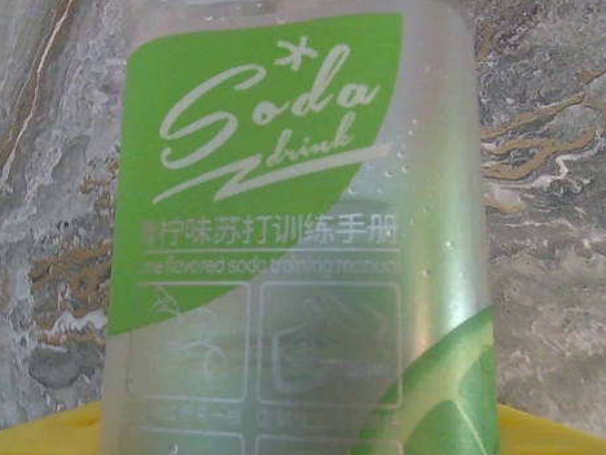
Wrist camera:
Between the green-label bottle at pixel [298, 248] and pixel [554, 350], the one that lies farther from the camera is pixel [554, 350].
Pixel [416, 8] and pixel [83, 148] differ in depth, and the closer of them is pixel [416, 8].
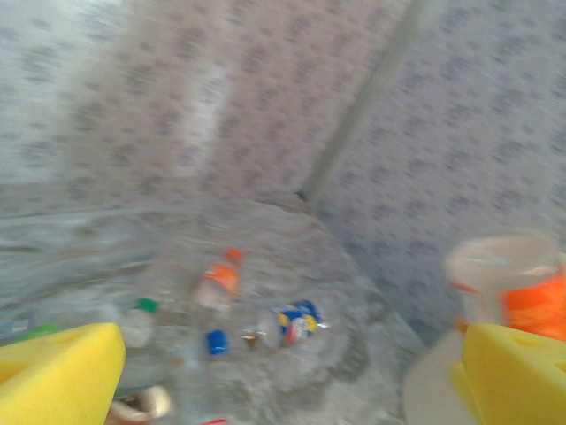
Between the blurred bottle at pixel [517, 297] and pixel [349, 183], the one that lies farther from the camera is pixel [349, 183].
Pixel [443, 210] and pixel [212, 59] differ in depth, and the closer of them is pixel [212, 59].
